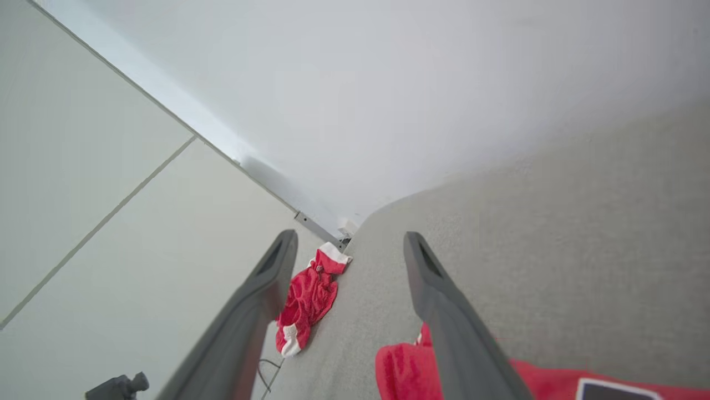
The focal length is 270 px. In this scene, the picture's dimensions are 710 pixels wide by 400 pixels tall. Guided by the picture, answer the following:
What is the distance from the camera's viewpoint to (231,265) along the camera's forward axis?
1011 mm

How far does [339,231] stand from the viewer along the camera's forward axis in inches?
53.30

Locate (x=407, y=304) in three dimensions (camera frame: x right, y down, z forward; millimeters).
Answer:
(63, 121, 313)

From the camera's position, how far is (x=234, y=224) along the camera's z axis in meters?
1.06

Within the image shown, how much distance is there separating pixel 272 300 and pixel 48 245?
1093 millimetres

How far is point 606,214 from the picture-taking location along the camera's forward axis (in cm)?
21.3

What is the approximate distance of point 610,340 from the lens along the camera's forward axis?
0.519 ft

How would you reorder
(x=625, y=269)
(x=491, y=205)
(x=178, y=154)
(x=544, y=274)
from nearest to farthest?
(x=625, y=269), (x=544, y=274), (x=491, y=205), (x=178, y=154)

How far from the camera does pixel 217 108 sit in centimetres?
107.8

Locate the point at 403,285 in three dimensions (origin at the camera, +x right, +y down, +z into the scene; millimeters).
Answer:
(63, 108, 343)

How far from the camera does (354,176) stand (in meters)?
1.01

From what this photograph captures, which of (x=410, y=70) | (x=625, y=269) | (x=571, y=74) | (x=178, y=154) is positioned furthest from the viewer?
(x=178, y=154)

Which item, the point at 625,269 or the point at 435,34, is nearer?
the point at 625,269

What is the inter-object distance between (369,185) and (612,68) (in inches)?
27.73

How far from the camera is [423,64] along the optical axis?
1.842ft

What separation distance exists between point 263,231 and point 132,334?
0.52 m

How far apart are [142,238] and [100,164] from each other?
0.912 feet

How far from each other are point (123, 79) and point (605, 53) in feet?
4.51

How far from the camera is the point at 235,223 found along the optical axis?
1.06 m

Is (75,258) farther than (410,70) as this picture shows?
Yes

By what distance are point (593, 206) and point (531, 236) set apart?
54 millimetres

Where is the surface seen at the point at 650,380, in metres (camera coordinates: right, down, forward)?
(0.159, 0.096, 0.133)

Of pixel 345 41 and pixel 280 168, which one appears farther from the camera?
pixel 280 168
